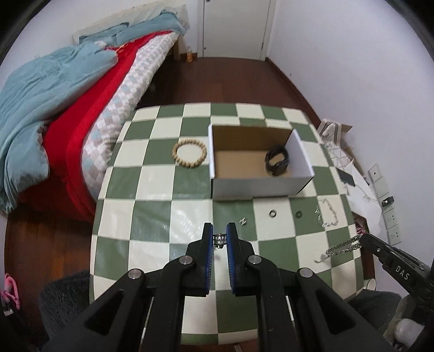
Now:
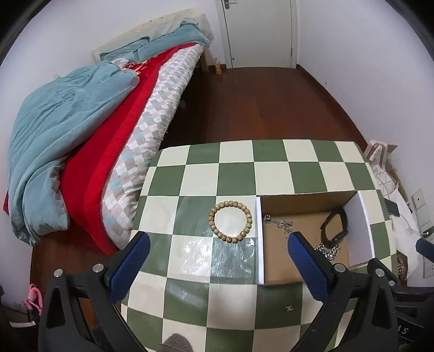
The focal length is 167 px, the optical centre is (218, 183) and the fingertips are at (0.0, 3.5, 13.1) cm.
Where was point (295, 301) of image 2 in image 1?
[248, 216]
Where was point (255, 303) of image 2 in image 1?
[212, 214]
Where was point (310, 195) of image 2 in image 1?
[251, 127]
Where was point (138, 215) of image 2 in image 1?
[113, 156]
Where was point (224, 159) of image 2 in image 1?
[187, 114]
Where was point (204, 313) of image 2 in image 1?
[167, 228]
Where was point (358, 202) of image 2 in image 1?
[294, 137]
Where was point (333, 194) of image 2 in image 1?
[270, 129]
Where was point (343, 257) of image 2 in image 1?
[286, 179]
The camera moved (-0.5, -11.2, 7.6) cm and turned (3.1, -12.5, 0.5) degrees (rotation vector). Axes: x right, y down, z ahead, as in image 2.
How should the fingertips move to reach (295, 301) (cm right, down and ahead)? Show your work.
Same point in image 1: (248, 216)
Lens distortion: too large to triangulate
Estimated depth ≈ 19.1 cm
Right of the camera ≈ 12.0 cm
Down from the camera ≈ 18.5 cm
From the fingertips = (right, down, depth) − fingertips = (12.0, 18.5, 19.1) − (0.0, 3.5, 13.1) = (12.0, 15.0, 6.0) cm
Between the fingers? no
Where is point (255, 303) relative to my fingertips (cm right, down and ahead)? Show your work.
Same point in image 1: (212, 214)
Lens distortion: too large to triangulate
Estimated depth ≈ 20.3 cm
Right of the camera ≈ 5.8 cm
Down from the camera ≈ 18.5 cm
From the fingertips = (right, down, depth) − fingertips = (5.8, 18.5, 20.3) − (0.0, 3.5, 13.1) = (5.8, 15.0, 7.2) cm
Between the fingers? no
